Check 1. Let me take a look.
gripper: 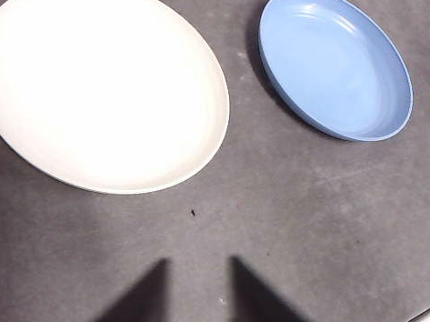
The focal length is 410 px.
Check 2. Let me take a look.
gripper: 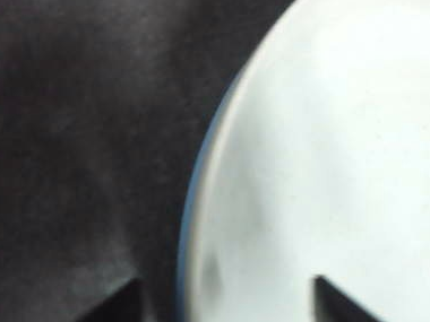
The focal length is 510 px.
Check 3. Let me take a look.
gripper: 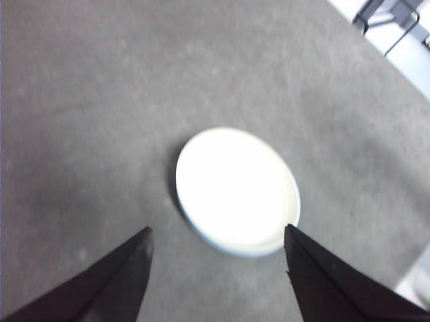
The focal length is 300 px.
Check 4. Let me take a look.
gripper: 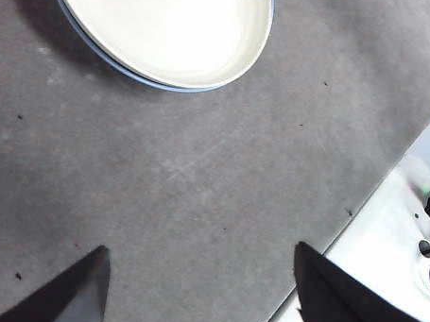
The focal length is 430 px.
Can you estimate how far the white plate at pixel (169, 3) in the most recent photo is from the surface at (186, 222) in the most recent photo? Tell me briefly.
20.0 cm
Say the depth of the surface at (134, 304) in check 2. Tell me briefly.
Somewhere near 11.1 cm.
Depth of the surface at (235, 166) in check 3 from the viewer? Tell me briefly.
The surface at (235, 166) in check 3 sits about 50.3 cm away.
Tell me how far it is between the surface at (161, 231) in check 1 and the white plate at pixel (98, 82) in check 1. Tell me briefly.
Looks like 13.9 cm.
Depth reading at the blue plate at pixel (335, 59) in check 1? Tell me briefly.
Estimated at 49.7 cm.
